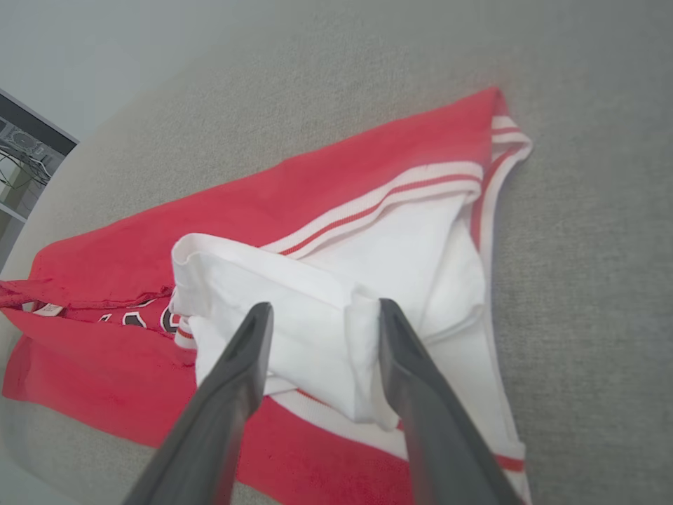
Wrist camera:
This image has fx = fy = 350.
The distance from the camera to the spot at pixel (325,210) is 155 mm.
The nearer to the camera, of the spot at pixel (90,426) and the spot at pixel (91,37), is the spot at pixel (90,426).
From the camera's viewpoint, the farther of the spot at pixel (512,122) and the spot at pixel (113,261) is the spot at pixel (113,261).
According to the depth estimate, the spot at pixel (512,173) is 140 mm from the camera.
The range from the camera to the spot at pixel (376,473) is 117 mm.
